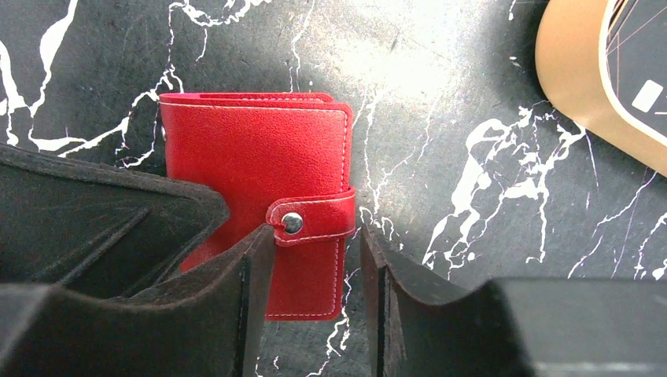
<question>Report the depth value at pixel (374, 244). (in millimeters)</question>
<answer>about 113 mm</answer>
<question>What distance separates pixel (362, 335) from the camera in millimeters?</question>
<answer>about 197 mm</answer>
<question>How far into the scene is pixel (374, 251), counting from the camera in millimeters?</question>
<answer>about 106 mm</answer>
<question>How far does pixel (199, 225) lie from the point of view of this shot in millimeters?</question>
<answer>about 134 mm</answer>
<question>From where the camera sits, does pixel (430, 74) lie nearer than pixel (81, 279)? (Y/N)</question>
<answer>N</answer>
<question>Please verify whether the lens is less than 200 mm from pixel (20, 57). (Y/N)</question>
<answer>Y</answer>
